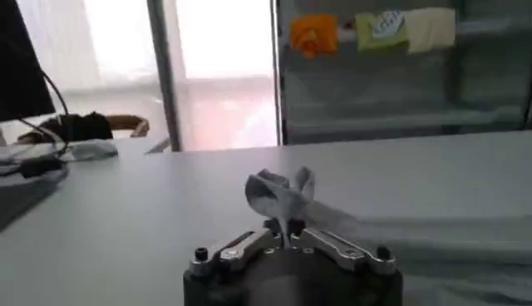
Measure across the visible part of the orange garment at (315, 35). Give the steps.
True size ≈ 17.8 cm
Edges: (290, 35), (337, 35)
Apparent size = 337 − 290 = 47 px
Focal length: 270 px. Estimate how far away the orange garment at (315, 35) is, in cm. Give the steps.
Depth = focal length × true size / apparent size = 270 × 17.8 / 47 = 102.3 cm
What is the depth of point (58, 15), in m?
1.644
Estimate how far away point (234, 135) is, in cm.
180.5
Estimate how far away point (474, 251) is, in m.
0.256
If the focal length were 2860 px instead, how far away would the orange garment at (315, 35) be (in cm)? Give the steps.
Depth = focal length × true size / apparent size = 2860 × 17.8 / 47 = 1083.1 cm
